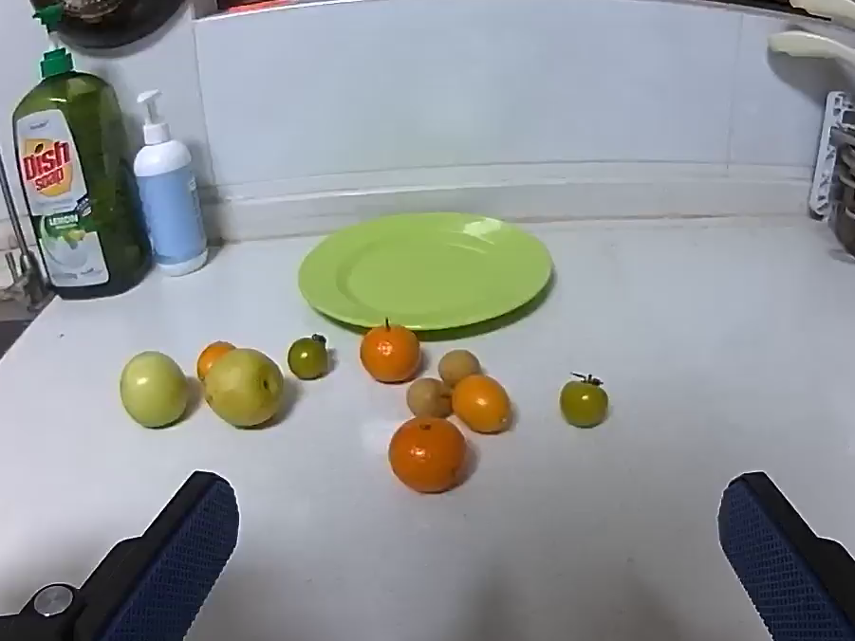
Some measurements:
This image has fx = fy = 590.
Query: the depth at the small orange @ 425,451? Report lengths in centimeters. A rough figure will do. Tell me briefly.
Result: About 30 centimetres.
Query: would the smooth orange @ 388,349 be more than 7 centimetres across
Result: no
Query: Determine the physical width of the small orange @ 425,451. Report lengths in centimeters. A rough figure will do. Tell me briefly.
Result: About 4 centimetres across.
Query: Work out how far the smooth orange @ 388,349 is from the camera's viewpoint. Report lengths in centimeters. A rough figure will do. Tell me briefly.
Result: 38 centimetres or so.
